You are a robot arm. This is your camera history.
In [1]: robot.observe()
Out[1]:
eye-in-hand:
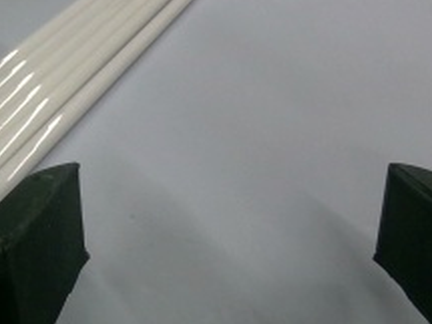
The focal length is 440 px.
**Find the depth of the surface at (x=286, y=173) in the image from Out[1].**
12.5 cm

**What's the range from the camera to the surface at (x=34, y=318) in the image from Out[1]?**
6.9 cm

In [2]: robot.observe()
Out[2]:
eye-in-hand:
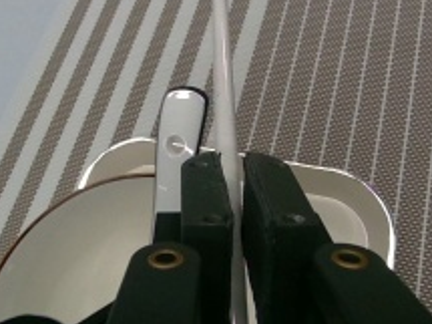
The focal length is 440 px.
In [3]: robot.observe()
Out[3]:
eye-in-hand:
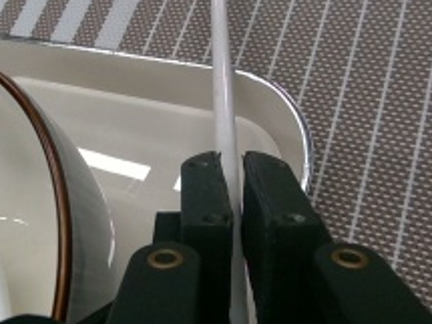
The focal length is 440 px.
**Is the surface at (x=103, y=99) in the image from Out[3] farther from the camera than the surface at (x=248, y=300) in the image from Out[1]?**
yes

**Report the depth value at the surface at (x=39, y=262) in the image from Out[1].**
7.1 cm

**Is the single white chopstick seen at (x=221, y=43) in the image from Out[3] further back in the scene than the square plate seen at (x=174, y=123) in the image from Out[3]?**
no

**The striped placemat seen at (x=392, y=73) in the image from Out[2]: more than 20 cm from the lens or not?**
yes

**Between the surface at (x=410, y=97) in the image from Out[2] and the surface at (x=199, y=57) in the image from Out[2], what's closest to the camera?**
the surface at (x=410, y=97) in the image from Out[2]

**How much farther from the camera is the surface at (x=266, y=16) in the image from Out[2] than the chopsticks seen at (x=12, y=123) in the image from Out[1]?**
13.9 cm

